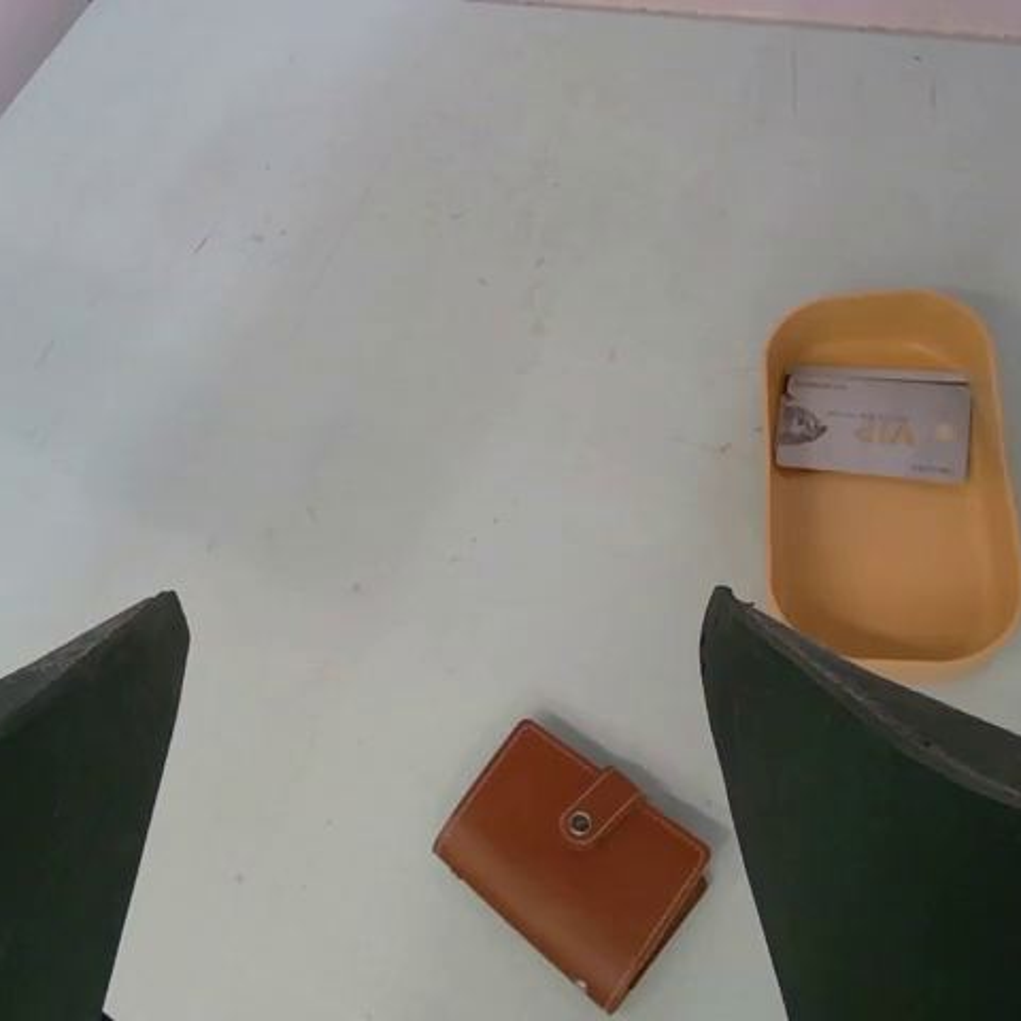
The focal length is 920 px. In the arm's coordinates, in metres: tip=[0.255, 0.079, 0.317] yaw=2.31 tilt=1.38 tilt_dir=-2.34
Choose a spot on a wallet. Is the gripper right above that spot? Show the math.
Wallet: pixel (558, 841)
Spot straight below the gripper: (643, 846)
Gap right in the image ~ -0.037 m
Gap up in the image ~ 0.003 m
Image right, in the arm's axes = (cos(yaw), sin(yaw)) = (cos(2.31), sin(2.31)) = (-0.674, 0.739)
Image up, in the arm's axes = (-sin(yaw), cos(yaw)) = (-0.739, -0.674)
Move = gap right * image right + gap up * image up = -0.037 * (-0.674, 0.739) + 0.003 * (-0.739, -0.674) = (0.023, -0.029) m
New position = tip + move = (0.255, 0.079) + (0.023, -0.029) = (0.278, 0.050) m
Distance to move = sqrt(0.023**2 + (-0.029)**2) = 0.037 m
Lined up (within 0.02 m)? 0.037 >= 0.02, so no
